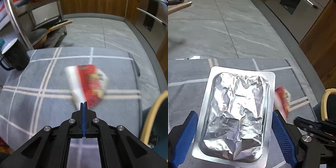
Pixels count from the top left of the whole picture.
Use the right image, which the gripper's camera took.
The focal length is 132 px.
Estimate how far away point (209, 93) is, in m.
0.123
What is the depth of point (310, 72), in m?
0.758
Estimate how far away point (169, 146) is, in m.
0.069
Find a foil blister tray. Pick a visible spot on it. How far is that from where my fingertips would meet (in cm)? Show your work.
Where the fingertips would meet: pixel (234, 115), depth ≈ 13.1 cm
Foil blister tray: pixel (236, 118), depth ≈ 10.9 cm
Ahead = object depth - fingertip depth = 10.9 - 13.1 = -2.2 cm
Right of the fingertips ≈ 0.2 cm
Down from the fingertips ≈ -0.3 cm
Total distance = sqrt(ahead^2 + right^2 + down^2) = sqrt((-2.2)^2 + 0.2^2 + (-0.3)^2) = 2.2 cm
